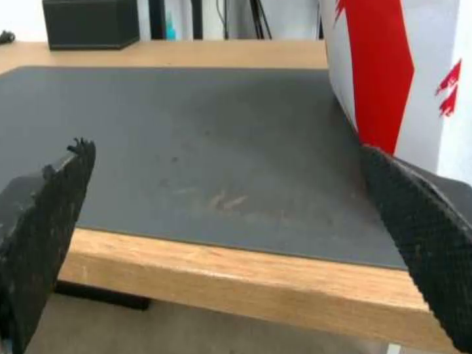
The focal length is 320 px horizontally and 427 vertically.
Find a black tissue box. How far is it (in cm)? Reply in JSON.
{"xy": [100, 21], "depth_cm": 76.2}
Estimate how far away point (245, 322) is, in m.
1.155
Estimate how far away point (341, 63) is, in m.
0.276
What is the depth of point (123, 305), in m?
1.246
